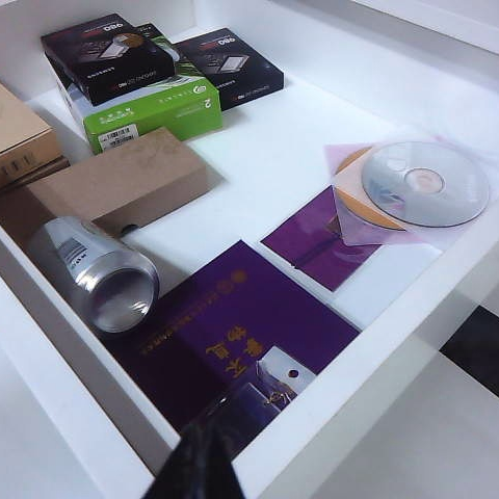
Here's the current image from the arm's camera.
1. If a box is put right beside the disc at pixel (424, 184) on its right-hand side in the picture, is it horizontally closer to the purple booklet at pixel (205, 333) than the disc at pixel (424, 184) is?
no
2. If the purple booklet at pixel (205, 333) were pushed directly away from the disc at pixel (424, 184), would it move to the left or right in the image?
left
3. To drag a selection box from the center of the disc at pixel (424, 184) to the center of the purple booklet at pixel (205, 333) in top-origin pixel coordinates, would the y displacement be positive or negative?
positive
